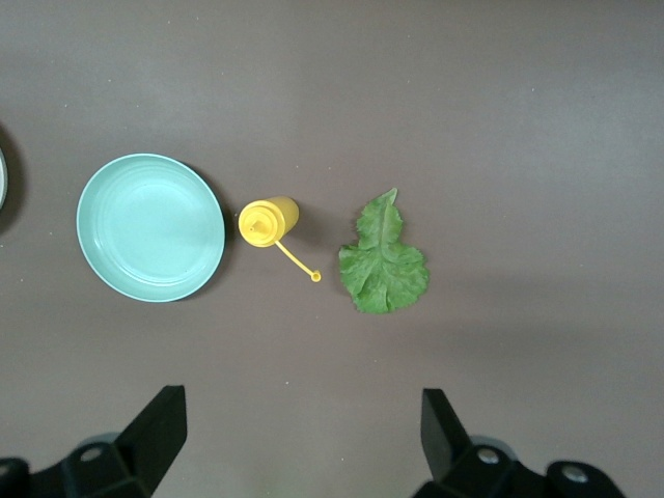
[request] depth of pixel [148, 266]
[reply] 21.9 inches
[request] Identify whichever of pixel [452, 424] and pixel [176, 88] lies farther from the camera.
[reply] pixel [176, 88]
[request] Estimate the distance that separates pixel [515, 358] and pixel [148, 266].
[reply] 21.0 inches
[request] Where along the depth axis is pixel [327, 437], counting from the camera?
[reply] 24.0 inches
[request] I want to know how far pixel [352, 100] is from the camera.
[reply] 20.3 inches
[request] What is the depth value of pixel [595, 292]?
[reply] 21.7 inches
